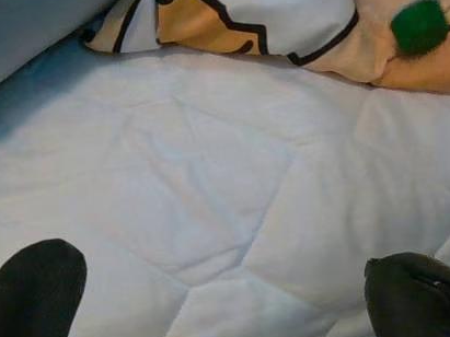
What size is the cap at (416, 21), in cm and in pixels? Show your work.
True size ≈ 3.1 cm
Endpoints: (411, 3), (427, 52)
Apparent size = √((427 − 411)² + (52 − 3)²) = 52 px
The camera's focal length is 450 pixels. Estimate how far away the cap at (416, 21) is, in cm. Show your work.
Distance = focal length × true size ÷ apparent size = 450 × 3.1 ÷ 52 = 26.8 cm
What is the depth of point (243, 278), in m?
0.277
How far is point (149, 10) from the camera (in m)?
0.288
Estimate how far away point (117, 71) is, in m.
0.314
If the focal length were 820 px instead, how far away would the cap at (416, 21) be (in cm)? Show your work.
Distance = focal length × true size ÷ apparent size = 820 × 3.1 ÷ 52 = 48.9 cm
